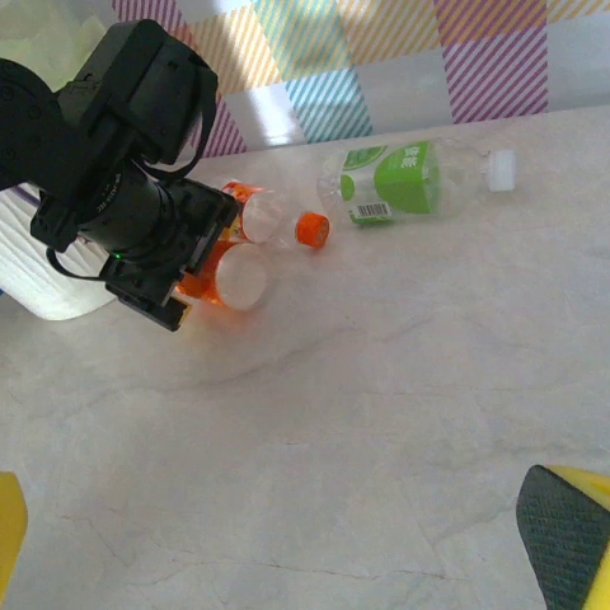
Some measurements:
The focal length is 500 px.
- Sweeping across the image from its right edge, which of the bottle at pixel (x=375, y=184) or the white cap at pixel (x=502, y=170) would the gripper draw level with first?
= the white cap
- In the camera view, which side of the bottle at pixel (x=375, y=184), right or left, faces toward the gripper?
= left
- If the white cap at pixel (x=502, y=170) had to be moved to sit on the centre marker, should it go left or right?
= left
